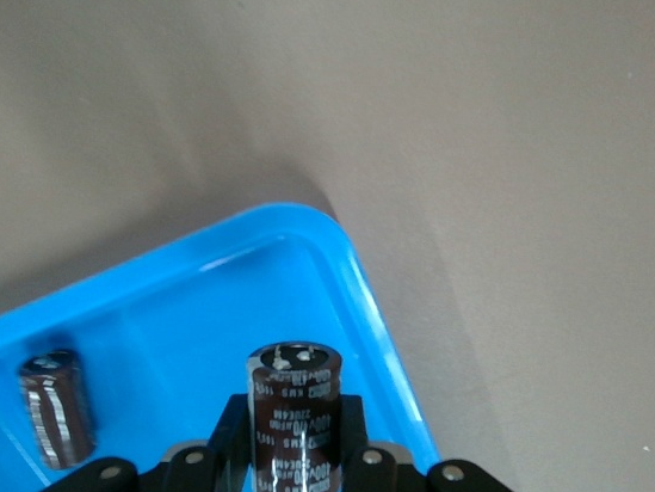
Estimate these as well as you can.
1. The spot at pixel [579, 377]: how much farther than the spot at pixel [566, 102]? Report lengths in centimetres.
4.4 cm
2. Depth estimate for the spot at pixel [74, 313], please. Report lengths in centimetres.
22.2 cm
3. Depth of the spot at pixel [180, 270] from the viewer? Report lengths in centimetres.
21.8 cm
